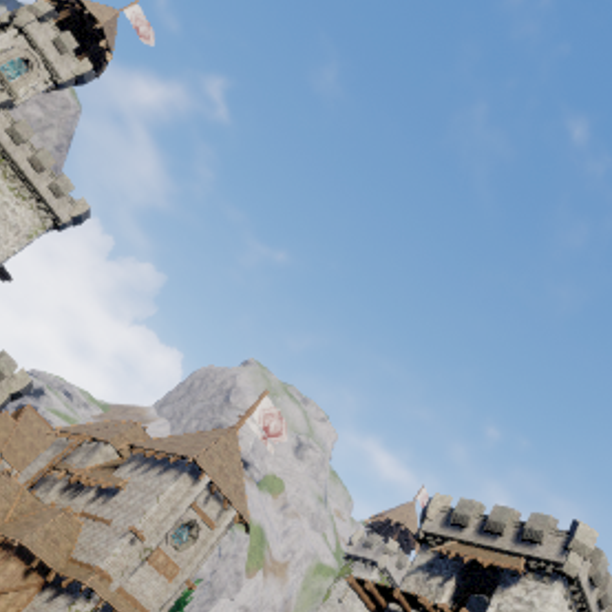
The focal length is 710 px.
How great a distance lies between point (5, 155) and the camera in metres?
65.8

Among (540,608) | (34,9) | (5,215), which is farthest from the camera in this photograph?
(34,9)

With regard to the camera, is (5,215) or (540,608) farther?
(5,215)

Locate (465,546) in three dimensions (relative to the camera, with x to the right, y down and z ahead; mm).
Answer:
(9835, 14809, 40865)

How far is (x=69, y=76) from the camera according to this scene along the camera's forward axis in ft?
237

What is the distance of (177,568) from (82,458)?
11378 millimetres

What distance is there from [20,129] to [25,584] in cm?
3844

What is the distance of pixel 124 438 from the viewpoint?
53907mm

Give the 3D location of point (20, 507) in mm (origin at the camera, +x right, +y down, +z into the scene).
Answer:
(-16236, 12421, 46317)

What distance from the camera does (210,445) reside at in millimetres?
48295

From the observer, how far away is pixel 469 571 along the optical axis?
40.6m

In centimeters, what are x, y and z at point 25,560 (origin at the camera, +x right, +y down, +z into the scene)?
(-1473, 1433, 4226)

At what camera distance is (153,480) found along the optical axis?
46794mm

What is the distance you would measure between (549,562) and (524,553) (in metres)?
1.61

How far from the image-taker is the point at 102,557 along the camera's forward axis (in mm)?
42919

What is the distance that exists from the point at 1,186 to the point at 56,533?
3279cm

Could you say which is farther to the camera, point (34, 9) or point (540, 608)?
point (34, 9)

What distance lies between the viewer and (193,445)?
160 feet

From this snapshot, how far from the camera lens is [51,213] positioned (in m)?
68.3

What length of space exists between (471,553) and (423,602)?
464 centimetres

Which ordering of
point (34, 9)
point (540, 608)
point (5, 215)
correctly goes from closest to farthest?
point (540, 608) < point (5, 215) < point (34, 9)

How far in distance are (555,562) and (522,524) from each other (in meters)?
3.61
